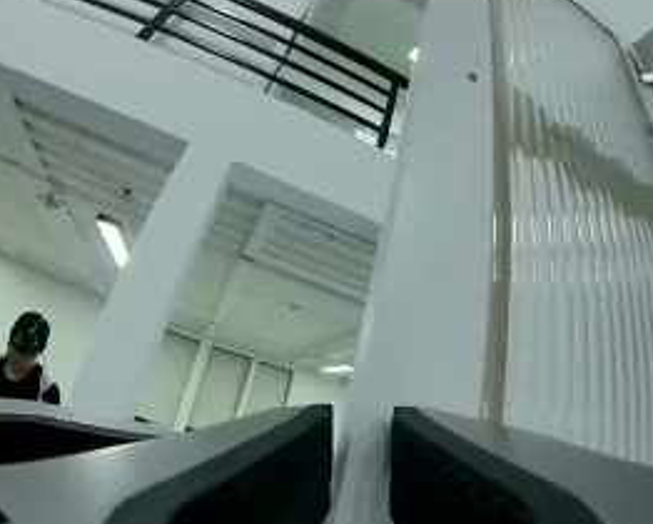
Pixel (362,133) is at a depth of 225.1 centimetres.
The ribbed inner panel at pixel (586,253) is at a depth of 17.2 centimetres.
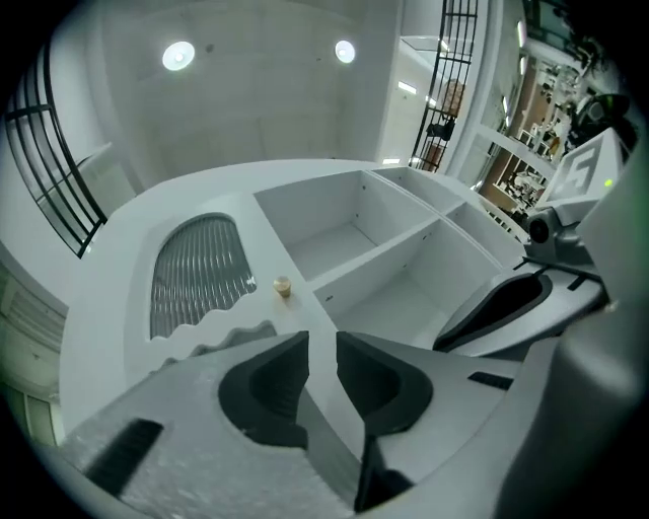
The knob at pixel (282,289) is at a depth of 16.7 centimetres.
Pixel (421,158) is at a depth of 302.3 centimetres.
